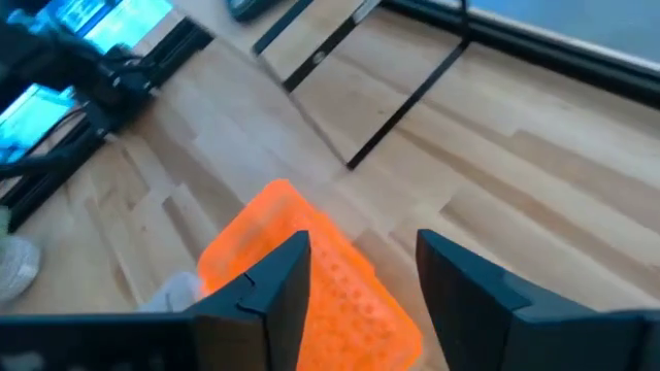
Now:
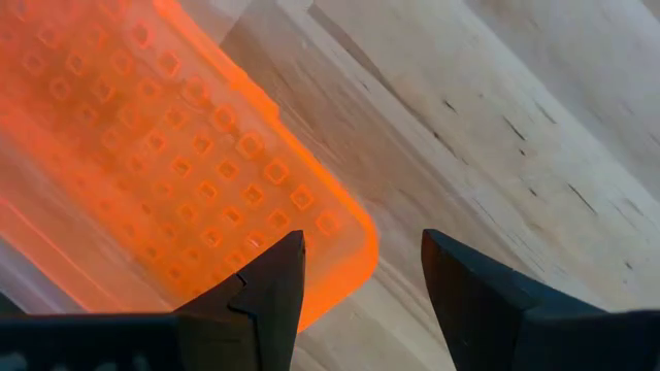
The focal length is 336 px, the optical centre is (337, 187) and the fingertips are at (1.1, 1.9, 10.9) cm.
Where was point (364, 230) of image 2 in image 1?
[413, 335]
